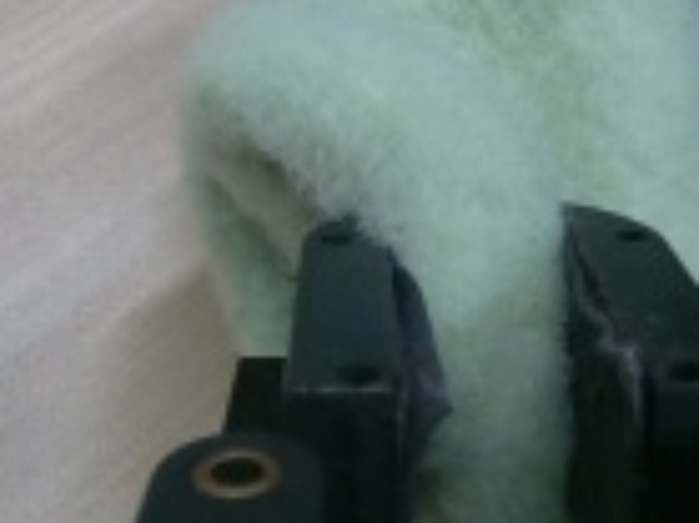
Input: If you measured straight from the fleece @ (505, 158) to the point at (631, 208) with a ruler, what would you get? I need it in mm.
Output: 19
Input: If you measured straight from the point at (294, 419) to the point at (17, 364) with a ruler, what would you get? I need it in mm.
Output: 72
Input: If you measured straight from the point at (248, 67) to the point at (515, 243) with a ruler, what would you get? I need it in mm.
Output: 28
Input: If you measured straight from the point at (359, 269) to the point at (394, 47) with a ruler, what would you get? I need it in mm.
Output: 23
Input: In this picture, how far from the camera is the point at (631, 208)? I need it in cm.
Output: 11.0
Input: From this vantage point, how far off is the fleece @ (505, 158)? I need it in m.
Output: 0.098
